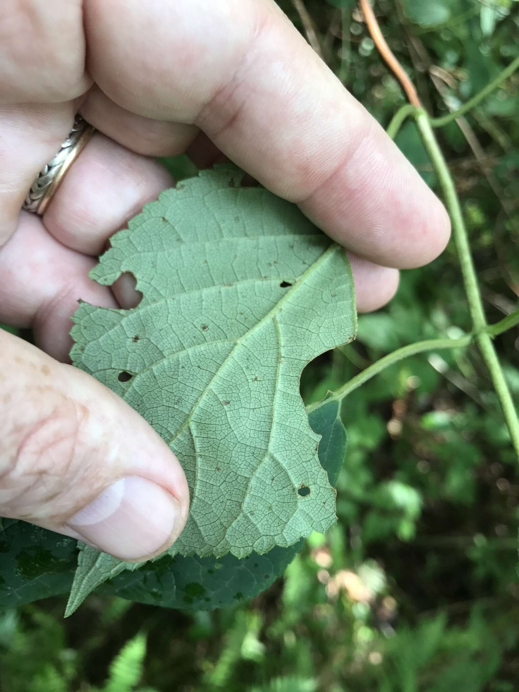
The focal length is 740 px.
Report the depth value at the pale green leaf underside. (in cm)
Estimated at 11.2 cm.
The braided silver ring is less than 6 cm from camera, true? True or false?
false
How far from the camera would you say the spot at x=263, y=522 is (cm)?
I'd estimate 10.8 cm.
